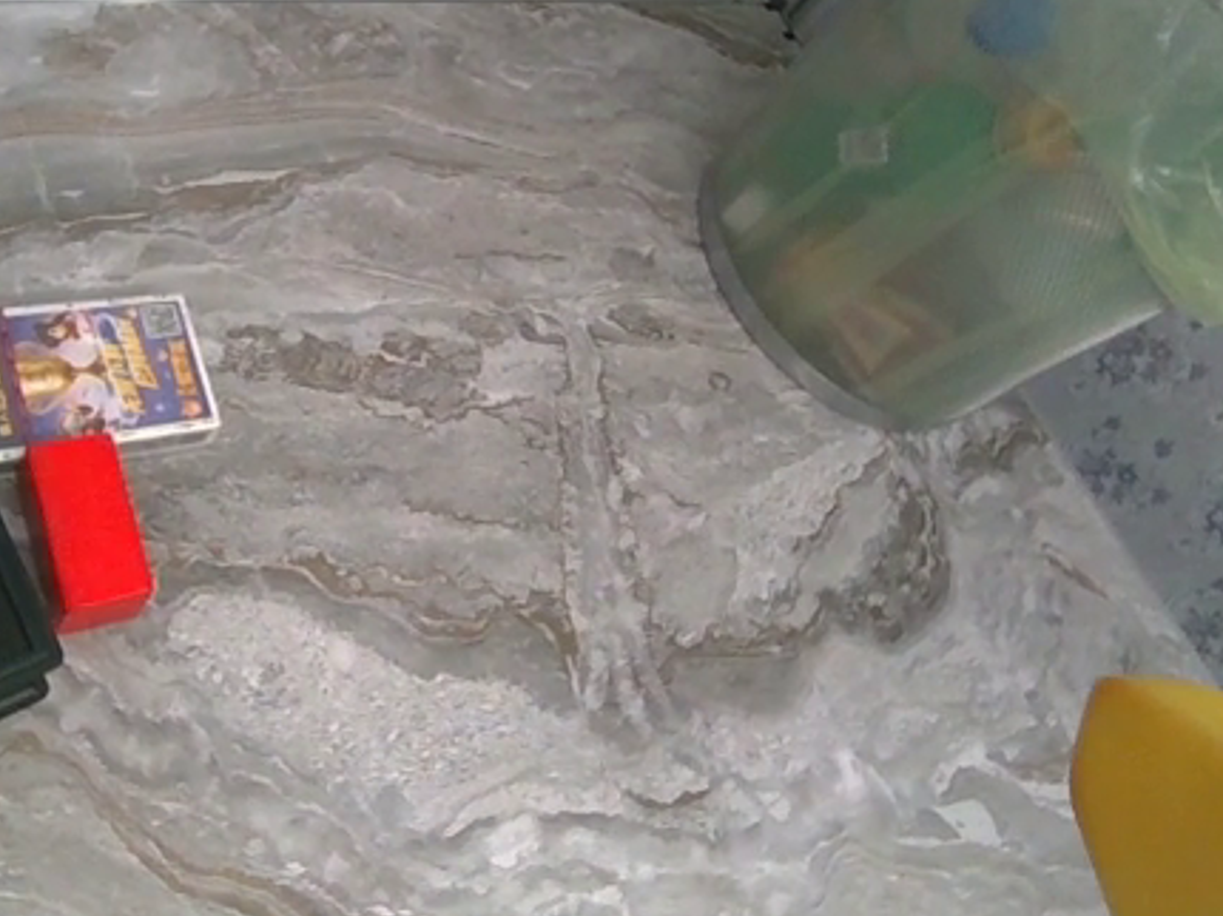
(1) Tell me whether the small red block at [89, 527] is left or right of the bin at [994, 157] in the image.
a) right
b) left
Solution: b
(2) Is the gripper opening of 7.3 cm too narrow to fit around the small red block at [89, 527]?
a) No
b) Yes
Solution: a
(3) Which way should someone move the picture card so it appears centred left-to-right in the photo, with the camera unchanged?
a) right
b) left
Solution: a
(4) When the small red block at [89, 527] is moved to the picture card, is the motion up or down in the image?
a) up
b) down
Solution: a
